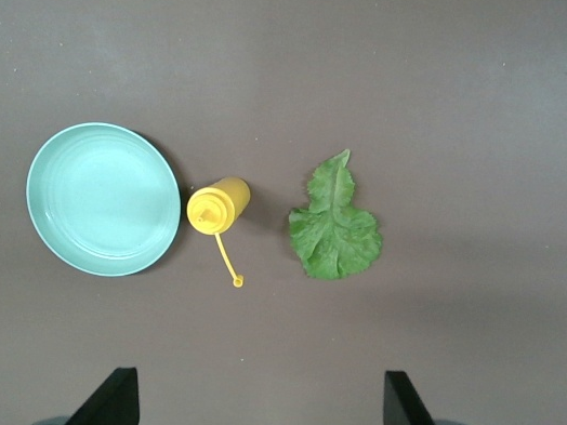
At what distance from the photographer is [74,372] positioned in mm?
613

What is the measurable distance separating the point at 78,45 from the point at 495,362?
27.55 inches

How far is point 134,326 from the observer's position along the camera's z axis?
0.595 m

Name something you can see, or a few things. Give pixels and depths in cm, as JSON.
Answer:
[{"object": "leaf", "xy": [333, 231], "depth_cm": 54.6}]

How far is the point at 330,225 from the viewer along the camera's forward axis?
1.786ft

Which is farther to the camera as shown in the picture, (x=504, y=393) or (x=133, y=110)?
(x=504, y=393)

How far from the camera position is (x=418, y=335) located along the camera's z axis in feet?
1.899

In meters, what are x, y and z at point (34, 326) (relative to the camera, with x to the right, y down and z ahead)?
(-0.360, 0.164, 0.601)

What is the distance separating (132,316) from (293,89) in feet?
1.254

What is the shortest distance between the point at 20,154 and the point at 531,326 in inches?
28.83

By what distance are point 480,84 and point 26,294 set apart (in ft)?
2.203

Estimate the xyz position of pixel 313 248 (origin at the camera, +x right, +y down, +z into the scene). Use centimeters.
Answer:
(3.9, 4.7, 54.7)

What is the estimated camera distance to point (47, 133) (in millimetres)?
549

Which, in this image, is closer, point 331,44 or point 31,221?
point 331,44

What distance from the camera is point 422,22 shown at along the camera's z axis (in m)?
0.503

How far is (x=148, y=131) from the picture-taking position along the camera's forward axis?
542 millimetres

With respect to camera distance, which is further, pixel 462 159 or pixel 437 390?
pixel 437 390

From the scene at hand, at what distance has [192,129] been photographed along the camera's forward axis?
1.770 feet
